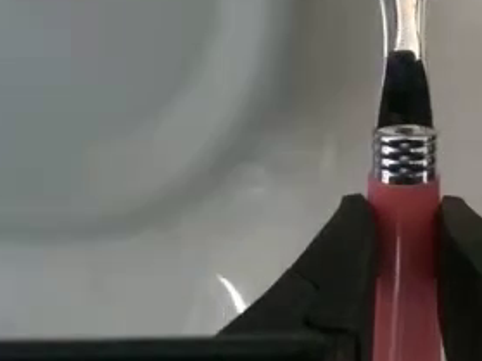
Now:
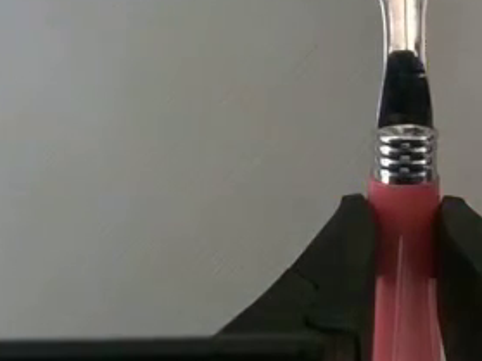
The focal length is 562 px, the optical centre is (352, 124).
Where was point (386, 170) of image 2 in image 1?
moved
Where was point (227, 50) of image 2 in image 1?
out of view
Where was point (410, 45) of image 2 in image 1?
moved
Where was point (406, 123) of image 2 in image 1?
moved
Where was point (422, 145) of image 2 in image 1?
moved
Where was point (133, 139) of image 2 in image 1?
out of view
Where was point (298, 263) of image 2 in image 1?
on the gripper
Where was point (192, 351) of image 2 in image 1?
on the gripper
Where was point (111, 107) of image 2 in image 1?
out of view
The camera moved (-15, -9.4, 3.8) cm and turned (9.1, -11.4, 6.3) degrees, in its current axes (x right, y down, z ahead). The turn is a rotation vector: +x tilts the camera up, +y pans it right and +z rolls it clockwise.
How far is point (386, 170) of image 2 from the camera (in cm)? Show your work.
In image 1: it moved, so can't triangulate
Estimated depth ≈ 9.9 cm
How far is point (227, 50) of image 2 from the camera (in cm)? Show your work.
In image 1: out of view, so can't triangulate
Estimated depth ≈ 14.2 cm
